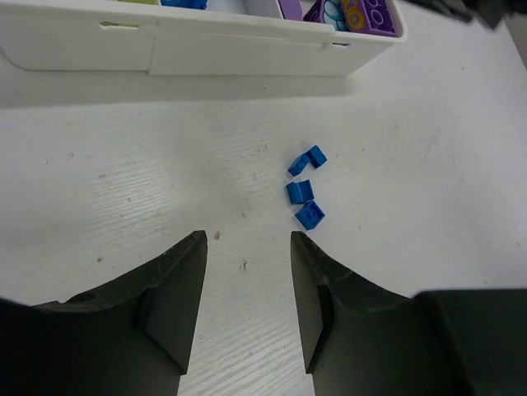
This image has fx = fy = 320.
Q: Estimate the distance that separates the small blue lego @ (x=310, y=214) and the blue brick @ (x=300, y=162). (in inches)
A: 1.6 inches
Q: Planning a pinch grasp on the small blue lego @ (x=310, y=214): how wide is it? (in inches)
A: 0.7 inches
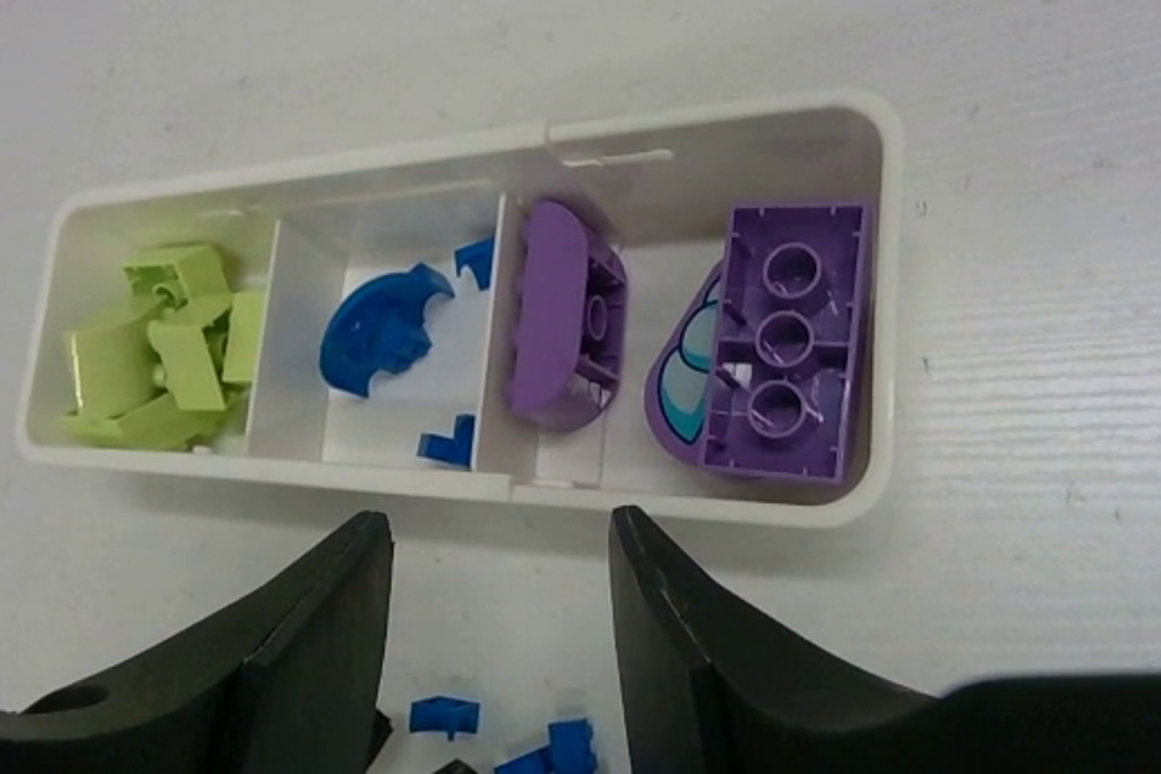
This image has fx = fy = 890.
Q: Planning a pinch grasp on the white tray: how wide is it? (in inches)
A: 3.9 inches
